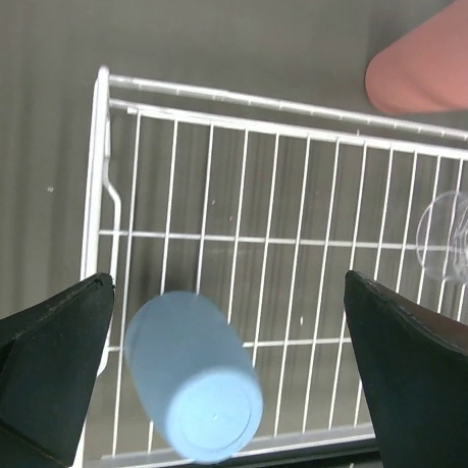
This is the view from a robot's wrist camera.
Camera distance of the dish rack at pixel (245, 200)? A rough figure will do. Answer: 35 centimeters
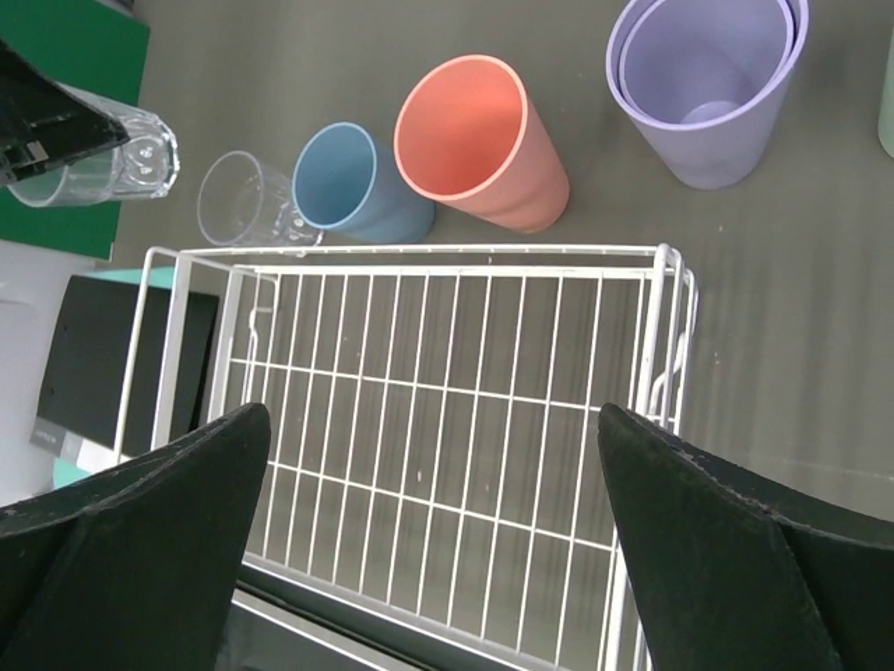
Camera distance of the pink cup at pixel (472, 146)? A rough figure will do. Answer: 39 centimeters
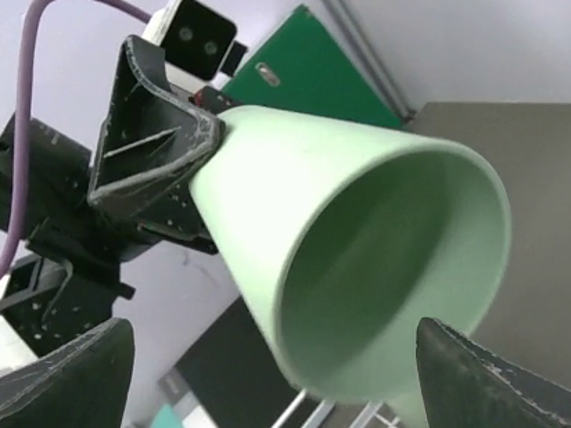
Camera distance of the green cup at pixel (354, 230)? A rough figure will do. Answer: 22 centimeters
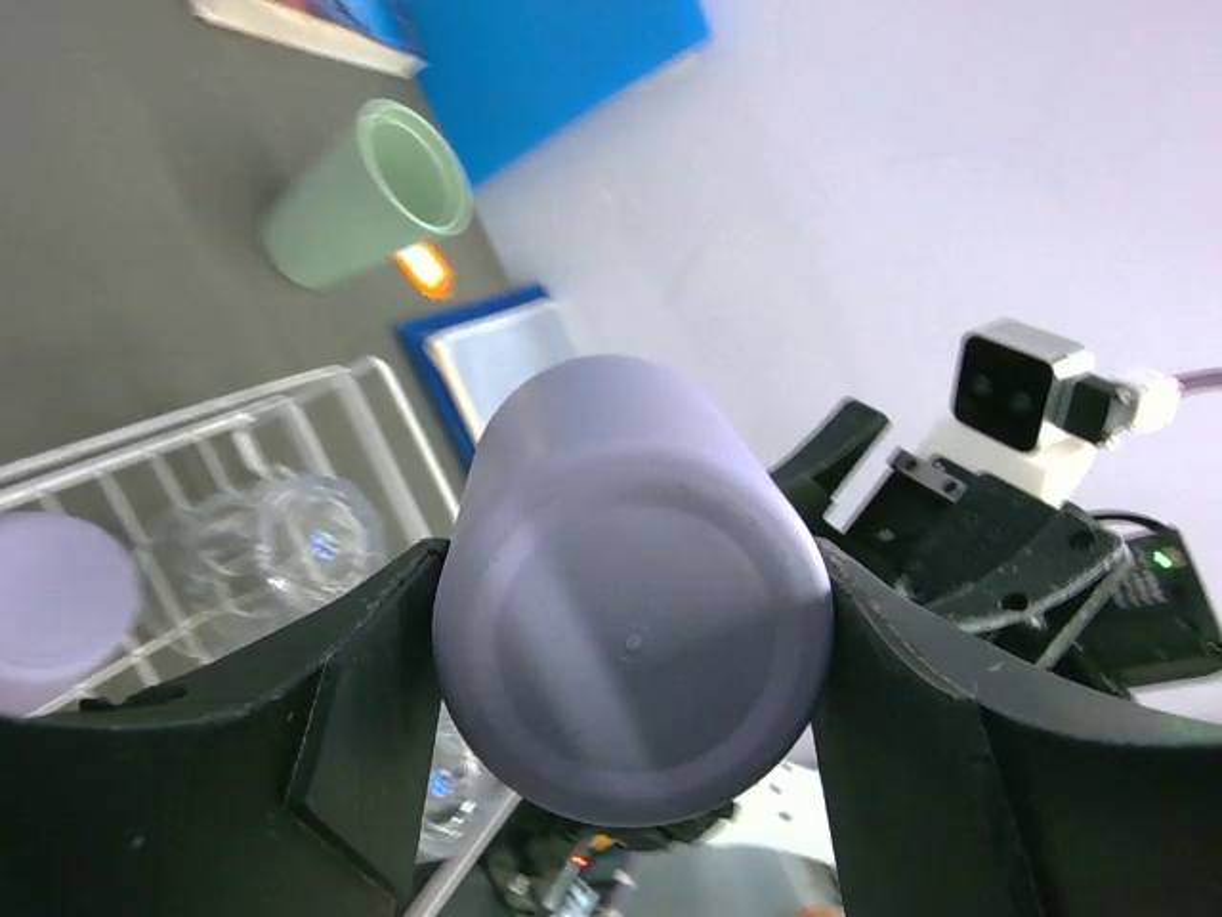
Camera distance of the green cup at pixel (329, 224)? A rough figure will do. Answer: 48 centimeters
